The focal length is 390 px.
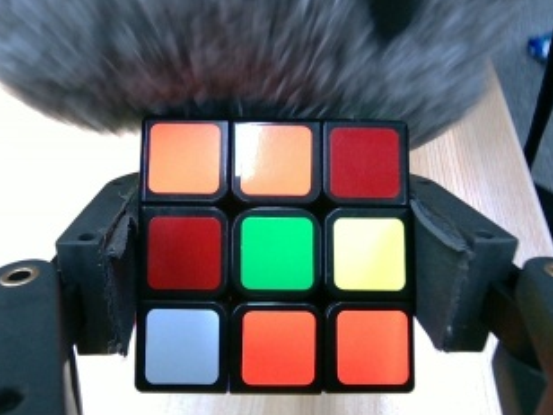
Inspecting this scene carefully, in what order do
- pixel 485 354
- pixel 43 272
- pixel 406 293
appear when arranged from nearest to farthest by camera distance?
pixel 43 272, pixel 406 293, pixel 485 354

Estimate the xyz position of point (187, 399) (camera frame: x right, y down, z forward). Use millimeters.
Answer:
(-42, 90, 178)

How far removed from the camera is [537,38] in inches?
51.98

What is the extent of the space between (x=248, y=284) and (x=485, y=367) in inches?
5.41

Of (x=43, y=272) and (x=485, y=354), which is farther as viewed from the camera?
(x=485, y=354)

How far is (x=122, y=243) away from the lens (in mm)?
76

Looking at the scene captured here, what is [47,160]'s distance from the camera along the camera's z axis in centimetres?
28.9

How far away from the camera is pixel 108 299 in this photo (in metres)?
0.07

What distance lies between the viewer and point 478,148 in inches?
9.50

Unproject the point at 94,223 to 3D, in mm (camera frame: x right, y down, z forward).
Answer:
(-37, 3, 76)

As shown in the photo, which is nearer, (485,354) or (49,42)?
(49,42)

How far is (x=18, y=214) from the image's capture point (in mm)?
260

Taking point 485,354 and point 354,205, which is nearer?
point 354,205

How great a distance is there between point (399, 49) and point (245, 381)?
83 mm

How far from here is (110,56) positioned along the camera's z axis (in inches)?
3.46

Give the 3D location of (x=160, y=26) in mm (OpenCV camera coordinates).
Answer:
(-26, -40, 84)

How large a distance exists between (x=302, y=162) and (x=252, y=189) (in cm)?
1.3

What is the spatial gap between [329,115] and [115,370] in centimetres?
17.0

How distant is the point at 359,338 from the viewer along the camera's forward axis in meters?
0.09

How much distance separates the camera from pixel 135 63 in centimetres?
9.0

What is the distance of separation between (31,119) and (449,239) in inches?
14.06

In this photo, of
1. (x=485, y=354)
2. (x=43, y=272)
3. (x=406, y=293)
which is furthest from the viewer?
(x=485, y=354)
